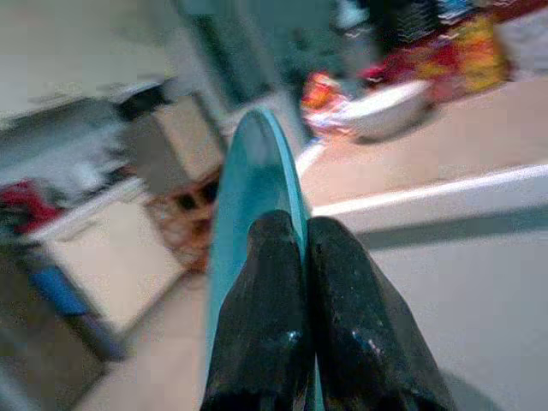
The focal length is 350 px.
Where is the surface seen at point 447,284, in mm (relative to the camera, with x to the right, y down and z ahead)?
(192, 93, 382)

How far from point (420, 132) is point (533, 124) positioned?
15.3cm

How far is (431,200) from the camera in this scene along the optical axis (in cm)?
33.4

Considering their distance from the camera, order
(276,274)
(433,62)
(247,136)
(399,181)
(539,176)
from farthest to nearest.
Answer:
(433,62)
(399,181)
(539,176)
(247,136)
(276,274)

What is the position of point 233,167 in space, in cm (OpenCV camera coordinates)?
(-2.5, -2.1, 21.9)

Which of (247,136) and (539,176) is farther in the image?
(539,176)

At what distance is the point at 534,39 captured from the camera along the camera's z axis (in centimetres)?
50.0

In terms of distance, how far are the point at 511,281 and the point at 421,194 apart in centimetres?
12.9

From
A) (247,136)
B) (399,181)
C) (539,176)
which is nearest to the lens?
(247,136)

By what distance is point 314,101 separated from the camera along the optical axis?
717 millimetres

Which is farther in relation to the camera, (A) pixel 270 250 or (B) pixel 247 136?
(B) pixel 247 136

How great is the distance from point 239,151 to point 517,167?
256mm

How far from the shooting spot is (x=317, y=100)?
71.5 centimetres

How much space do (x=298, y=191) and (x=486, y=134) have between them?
400 mm

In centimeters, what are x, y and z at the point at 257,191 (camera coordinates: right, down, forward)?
(-1.0, -0.5, 20.5)

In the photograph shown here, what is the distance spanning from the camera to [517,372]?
40.0 cm

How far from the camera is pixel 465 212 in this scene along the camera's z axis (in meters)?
0.325

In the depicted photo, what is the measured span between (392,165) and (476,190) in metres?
0.138

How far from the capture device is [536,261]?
1.071 ft

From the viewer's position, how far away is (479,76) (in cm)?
56.3

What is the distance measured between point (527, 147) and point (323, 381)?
1.196 feet

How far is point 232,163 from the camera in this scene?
21.8cm

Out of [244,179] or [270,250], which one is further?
[244,179]
